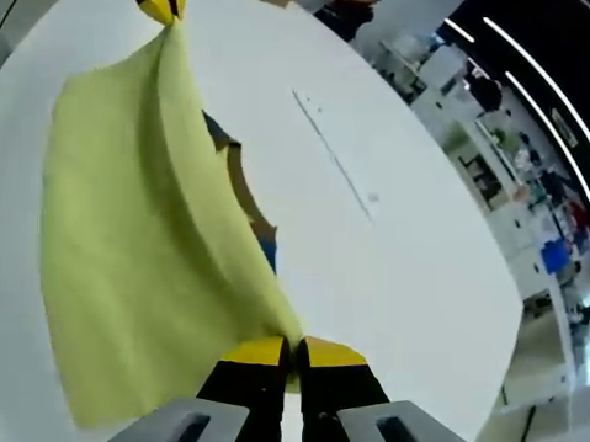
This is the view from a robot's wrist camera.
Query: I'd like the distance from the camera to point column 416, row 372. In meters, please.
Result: 0.251 meters.
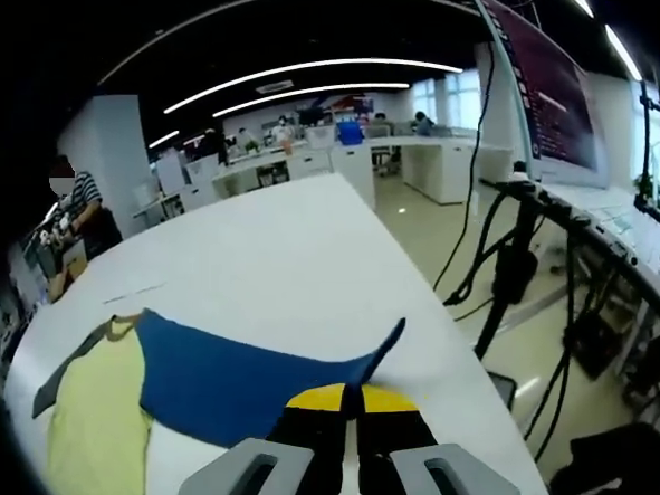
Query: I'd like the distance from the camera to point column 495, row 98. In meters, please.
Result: 2.430 meters.
